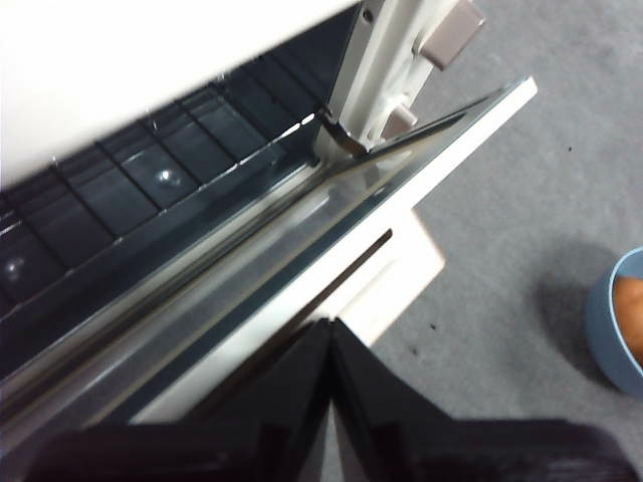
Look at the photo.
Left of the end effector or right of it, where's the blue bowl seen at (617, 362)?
Right.
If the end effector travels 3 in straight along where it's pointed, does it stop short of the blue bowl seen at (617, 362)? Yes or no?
Yes.
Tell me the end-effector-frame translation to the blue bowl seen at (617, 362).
7.8 in to the right; 4.6 in down; 6.4 in forward.
